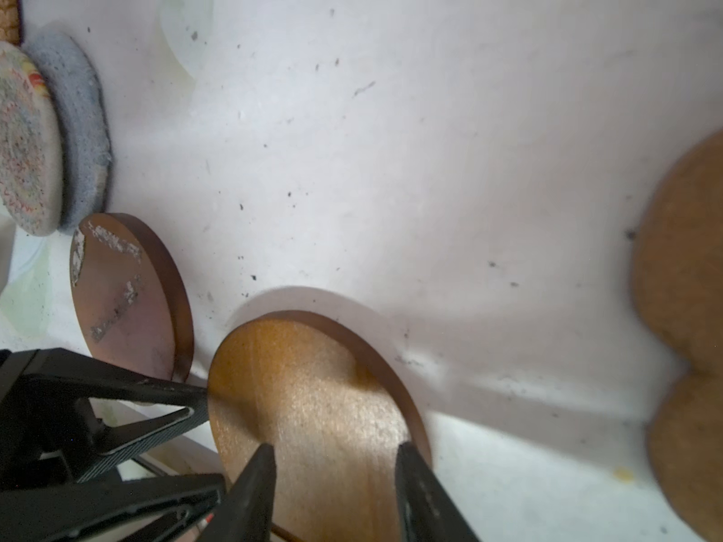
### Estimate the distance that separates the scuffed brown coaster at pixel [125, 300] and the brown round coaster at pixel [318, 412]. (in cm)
12.9

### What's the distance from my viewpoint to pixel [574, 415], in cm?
9.0

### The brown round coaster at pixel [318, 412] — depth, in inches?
4.5

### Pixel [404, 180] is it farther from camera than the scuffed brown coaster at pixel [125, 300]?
No.

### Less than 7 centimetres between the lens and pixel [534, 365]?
No.

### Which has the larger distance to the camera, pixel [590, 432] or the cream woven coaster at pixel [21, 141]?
cream woven coaster at pixel [21, 141]

